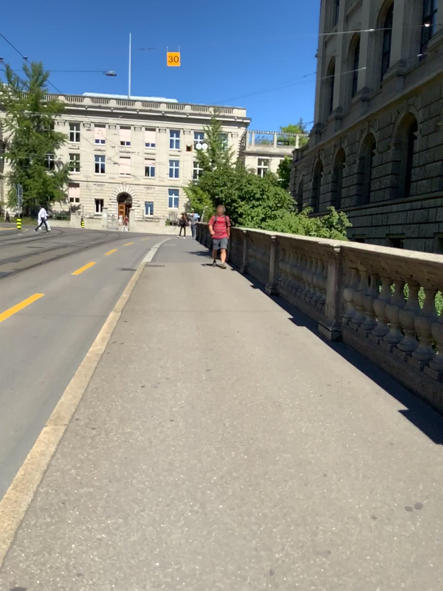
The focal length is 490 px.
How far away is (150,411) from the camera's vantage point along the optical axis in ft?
11.0

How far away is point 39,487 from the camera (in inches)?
97.0

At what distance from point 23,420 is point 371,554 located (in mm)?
2409

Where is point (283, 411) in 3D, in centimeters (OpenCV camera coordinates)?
(43, 82, 344)

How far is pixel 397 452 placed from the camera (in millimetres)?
2836

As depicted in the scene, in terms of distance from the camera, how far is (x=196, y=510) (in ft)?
7.52

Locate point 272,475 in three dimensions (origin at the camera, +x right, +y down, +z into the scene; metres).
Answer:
(0.27, 0.97, 2.61)

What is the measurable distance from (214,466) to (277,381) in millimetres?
1421

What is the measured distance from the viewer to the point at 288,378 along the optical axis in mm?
4059

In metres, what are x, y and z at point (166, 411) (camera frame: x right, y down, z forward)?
(-0.39, 0.81, 3.38)

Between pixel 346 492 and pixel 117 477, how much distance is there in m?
1.17

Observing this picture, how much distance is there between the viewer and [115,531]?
6.98ft

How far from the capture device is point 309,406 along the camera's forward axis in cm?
351

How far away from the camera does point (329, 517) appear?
2254 mm

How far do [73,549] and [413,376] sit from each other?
2.78m

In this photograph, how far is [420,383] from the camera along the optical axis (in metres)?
3.68
